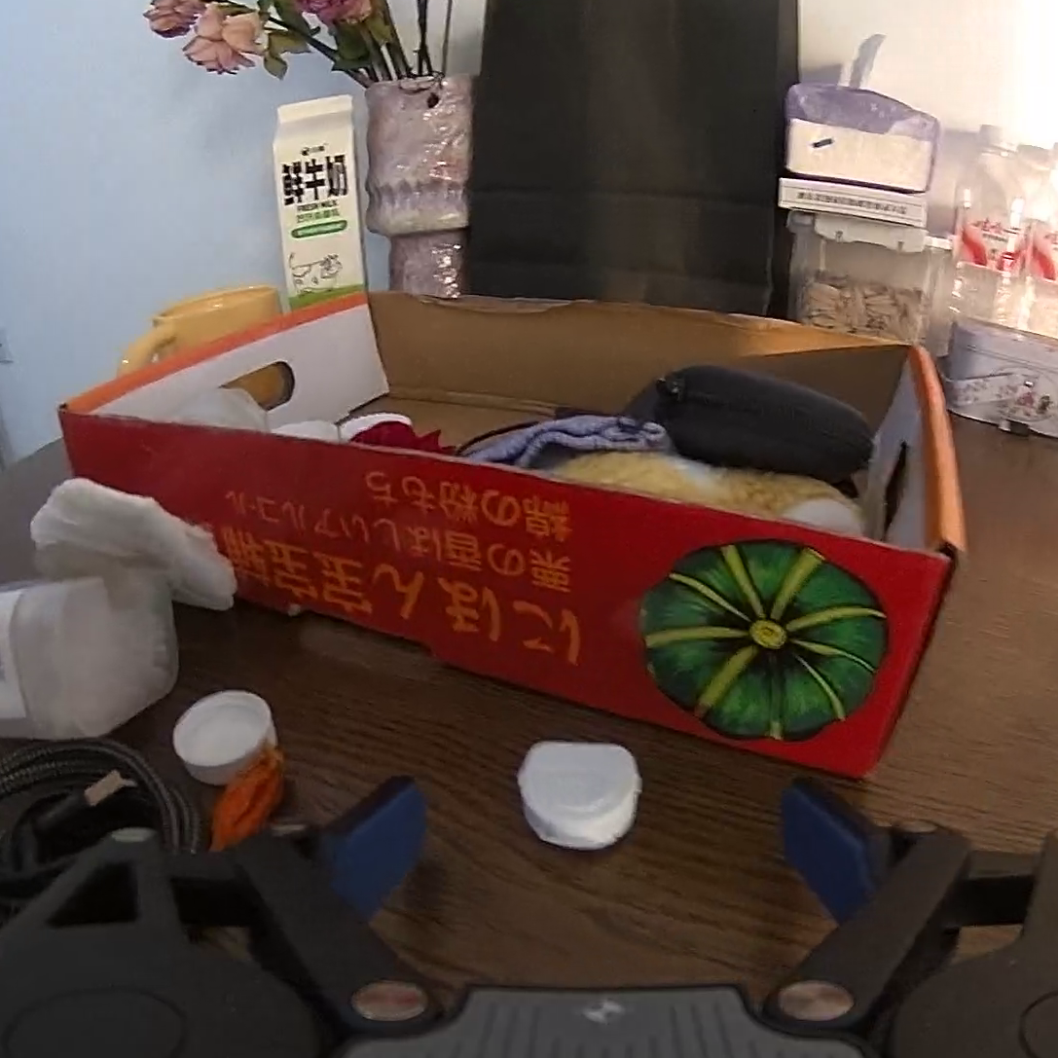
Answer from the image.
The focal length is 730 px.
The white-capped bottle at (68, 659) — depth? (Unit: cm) ~15.2 cm
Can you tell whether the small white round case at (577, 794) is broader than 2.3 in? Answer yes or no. no
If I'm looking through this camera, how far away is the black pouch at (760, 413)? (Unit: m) ~0.206 m
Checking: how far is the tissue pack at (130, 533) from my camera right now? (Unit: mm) ~173 mm
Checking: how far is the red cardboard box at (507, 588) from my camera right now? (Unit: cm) ~18.8 cm
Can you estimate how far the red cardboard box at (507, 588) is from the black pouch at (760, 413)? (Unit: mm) ~91 mm
